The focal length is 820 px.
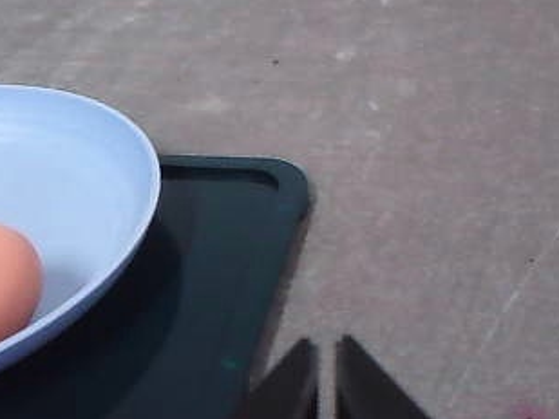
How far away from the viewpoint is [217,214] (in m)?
0.349

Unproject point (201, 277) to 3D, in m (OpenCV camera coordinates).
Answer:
(-0.030, 0.026, 0.317)

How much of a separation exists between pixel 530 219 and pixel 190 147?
0.543ft

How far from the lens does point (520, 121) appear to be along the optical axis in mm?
394

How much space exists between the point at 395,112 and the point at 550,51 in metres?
0.110

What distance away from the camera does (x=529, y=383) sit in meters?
0.265

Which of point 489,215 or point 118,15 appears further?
point 118,15

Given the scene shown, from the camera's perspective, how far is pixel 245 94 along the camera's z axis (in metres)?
0.438

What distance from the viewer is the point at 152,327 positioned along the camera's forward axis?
297 mm

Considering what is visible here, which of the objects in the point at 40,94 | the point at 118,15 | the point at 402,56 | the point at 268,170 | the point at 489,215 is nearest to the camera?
the point at 489,215

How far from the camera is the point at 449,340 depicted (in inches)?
11.14

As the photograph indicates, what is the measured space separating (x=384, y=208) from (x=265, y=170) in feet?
0.185

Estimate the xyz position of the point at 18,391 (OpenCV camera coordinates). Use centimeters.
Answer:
(-8.5, 5.9, 27.9)

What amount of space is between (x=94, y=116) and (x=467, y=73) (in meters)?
0.200

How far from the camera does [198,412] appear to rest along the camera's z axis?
0.262 m

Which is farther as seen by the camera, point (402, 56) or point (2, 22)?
point (2, 22)

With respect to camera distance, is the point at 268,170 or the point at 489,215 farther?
the point at 268,170

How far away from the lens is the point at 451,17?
49.8cm

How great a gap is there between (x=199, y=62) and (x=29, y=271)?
225 millimetres

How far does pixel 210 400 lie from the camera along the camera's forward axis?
265mm

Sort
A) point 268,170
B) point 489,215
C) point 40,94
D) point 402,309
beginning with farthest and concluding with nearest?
point 40,94 → point 268,170 → point 489,215 → point 402,309

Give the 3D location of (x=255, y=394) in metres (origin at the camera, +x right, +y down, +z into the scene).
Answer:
(-0.003, 0.023, 0.104)

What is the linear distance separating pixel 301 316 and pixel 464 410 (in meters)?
0.069
